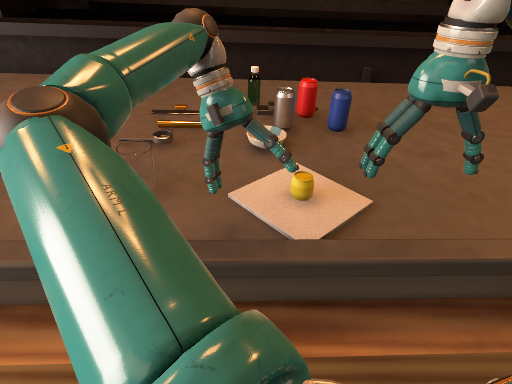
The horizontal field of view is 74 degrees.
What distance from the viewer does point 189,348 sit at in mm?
160

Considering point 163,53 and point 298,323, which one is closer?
point 163,53

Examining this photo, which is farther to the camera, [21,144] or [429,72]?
[429,72]

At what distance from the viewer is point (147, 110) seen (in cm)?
113.8

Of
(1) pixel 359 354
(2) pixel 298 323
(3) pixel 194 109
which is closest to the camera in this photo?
(1) pixel 359 354

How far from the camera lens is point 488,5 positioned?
1.110ft

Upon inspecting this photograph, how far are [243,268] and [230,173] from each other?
1.087 feet

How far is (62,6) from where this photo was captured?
7.727ft

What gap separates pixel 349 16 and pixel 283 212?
2321 mm

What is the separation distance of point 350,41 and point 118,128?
1510mm

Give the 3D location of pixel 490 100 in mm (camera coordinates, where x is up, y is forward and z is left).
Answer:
(92, 343, -236)

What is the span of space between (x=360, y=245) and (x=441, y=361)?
229 millimetres

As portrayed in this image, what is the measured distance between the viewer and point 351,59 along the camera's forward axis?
5.515 feet

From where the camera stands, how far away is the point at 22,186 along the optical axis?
226 millimetres

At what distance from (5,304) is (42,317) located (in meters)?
0.07

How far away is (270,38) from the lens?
157.2 cm

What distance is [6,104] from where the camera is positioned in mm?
266

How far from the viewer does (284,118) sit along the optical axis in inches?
39.73

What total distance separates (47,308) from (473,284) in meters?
0.75

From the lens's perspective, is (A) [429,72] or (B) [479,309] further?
(B) [479,309]

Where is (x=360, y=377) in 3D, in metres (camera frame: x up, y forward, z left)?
(-0.311, 0.572, -0.175)

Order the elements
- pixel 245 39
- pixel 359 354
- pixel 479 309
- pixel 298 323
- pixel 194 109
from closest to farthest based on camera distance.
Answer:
1. pixel 359 354
2. pixel 298 323
3. pixel 479 309
4. pixel 194 109
5. pixel 245 39

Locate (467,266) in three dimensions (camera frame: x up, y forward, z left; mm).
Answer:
(-121, 552, -343)
